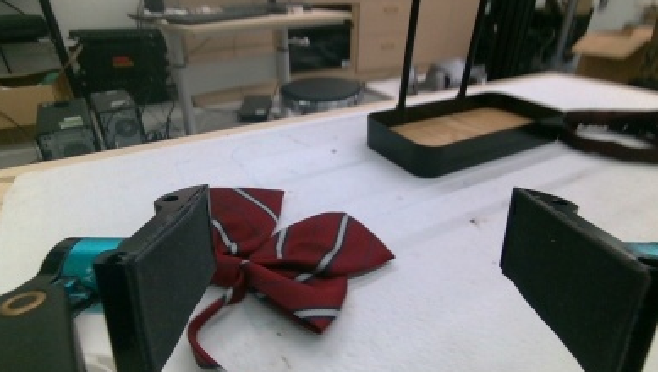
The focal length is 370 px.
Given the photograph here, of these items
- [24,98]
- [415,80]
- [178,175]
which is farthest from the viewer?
[415,80]

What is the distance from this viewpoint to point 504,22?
1478mm

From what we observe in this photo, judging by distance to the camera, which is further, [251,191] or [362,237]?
[251,191]

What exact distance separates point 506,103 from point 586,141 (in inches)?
4.04

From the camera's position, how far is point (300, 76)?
2.847 meters

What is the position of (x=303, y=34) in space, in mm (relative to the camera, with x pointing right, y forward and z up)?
(-182, 2594, 1071)

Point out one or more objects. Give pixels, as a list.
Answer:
- striped bow tie (290, 252)

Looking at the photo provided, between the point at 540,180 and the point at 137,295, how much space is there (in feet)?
1.112

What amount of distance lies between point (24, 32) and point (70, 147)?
152.1cm

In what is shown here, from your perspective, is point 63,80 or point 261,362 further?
point 63,80

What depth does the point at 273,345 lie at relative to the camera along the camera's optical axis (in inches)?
6.91

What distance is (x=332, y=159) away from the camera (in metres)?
0.352

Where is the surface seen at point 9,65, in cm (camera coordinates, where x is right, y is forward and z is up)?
(-204.2, 228.9, 77.3)

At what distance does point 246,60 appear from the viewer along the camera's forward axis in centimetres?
188.2

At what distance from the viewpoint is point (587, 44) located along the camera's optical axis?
1.961 metres

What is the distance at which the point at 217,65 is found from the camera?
5.880 feet

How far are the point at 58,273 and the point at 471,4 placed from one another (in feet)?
12.417

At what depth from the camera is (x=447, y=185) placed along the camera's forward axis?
313mm
